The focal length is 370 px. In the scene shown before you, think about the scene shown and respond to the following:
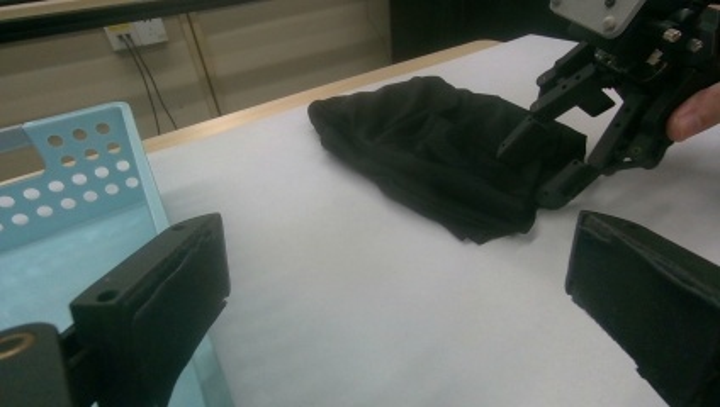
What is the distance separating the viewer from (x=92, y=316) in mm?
56

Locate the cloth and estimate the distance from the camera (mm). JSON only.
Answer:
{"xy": [425, 143], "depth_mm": 298}

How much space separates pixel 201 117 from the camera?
143.8 cm

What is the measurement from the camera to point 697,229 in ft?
0.783

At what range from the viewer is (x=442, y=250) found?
242 mm

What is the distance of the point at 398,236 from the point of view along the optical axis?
0.836ft

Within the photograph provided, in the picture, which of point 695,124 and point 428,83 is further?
point 428,83

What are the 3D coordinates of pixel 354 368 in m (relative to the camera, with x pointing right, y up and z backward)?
(-0.003, -0.081, -0.181)

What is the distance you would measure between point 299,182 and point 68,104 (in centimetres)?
124.4

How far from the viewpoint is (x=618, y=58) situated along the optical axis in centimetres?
22.1

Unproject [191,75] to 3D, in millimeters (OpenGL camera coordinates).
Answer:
(-625, 473, -1349)

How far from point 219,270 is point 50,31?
1040 mm

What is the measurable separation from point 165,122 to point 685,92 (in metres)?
1.475

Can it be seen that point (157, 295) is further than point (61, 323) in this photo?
No

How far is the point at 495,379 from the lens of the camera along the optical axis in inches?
6.78

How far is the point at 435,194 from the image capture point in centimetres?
26.8

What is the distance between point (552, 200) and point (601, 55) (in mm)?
99

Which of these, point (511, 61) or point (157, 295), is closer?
point (157, 295)
